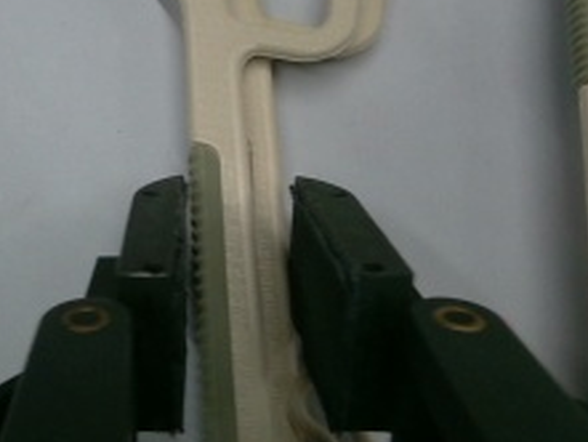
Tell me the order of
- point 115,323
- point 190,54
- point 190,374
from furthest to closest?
point 190,54 > point 190,374 > point 115,323

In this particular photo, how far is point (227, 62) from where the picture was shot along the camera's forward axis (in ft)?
0.39

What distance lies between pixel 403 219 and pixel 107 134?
6.2 centimetres

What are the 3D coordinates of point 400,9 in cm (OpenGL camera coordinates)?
(2.3, 4.8, -13.4)

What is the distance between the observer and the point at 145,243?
7.5 cm

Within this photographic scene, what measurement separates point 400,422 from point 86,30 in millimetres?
99

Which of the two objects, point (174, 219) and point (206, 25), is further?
point (206, 25)

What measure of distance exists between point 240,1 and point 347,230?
6.7cm

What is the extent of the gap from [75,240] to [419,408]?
0.223 feet

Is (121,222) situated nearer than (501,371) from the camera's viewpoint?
No

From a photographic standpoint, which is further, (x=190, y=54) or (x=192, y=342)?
(x=190, y=54)

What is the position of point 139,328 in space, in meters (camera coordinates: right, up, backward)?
(-0.019, -0.013, -0.071)

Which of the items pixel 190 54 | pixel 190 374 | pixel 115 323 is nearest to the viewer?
pixel 115 323

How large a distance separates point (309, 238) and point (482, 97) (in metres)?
0.06

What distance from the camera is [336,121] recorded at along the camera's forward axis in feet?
0.40

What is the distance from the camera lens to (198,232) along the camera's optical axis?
0.303 feet

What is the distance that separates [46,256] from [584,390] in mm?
93

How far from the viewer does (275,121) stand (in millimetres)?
120

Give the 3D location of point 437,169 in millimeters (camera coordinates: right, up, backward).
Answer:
(28, 11, -123)

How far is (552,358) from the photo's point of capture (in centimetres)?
10.7

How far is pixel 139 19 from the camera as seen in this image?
0.12 meters

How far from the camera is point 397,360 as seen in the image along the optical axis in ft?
0.25

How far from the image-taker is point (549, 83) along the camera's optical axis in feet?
0.44
